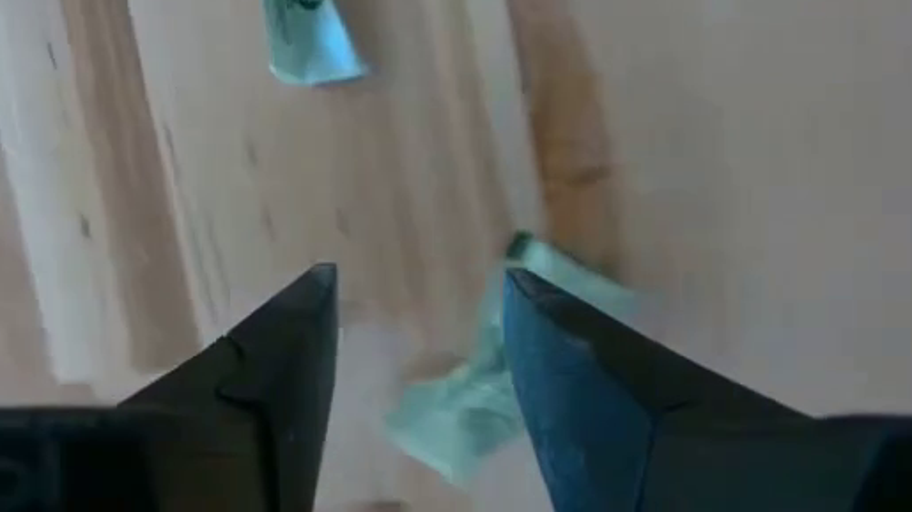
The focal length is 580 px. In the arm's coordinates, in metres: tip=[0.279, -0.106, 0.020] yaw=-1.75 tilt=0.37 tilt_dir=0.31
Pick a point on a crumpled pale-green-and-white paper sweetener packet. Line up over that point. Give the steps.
Crumpled pale-green-and-white paper sweetener packet: at (487, 380)
Going straight down, the gripper lands at: (438, 278)
Error right in the picture ~ 0.011 m
Error up in the picture ~ -0.023 m
Picture right, in the arm's axes = (cos(yaw), sin(yaw)) = (cos(-1.75), sin(-1.75)) = (-0.178, -0.984)
Picture up, in the arm's axes = (-sin(yaw), cos(yaw)) = (0.984, -0.178)
Move = error right * picture right + error up * picture up = 0.011 * (-0.178, -0.984) + (-0.023) * (0.984, -0.178) = (-0.025, -0.007) m
New position = tip + move = (0.279, -0.106) + (-0.025, -0.007) = (0.254, -0.113) m
Distance to move = sqrt((-0.025)**2 + (-0.007)**2) = 0.026 m
Lined up already (within 0.02 m)? 0.026 >= 0.02, so no
